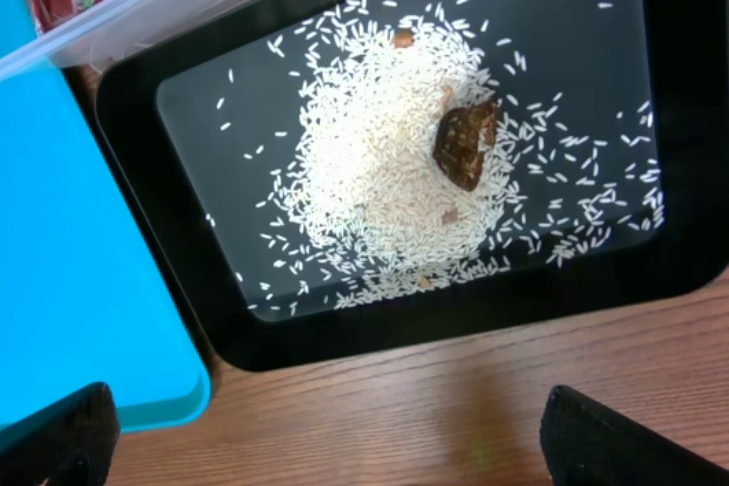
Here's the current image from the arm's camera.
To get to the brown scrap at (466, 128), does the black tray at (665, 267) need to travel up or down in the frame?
up

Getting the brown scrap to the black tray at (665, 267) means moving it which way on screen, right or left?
right

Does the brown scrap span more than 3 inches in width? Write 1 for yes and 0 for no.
0

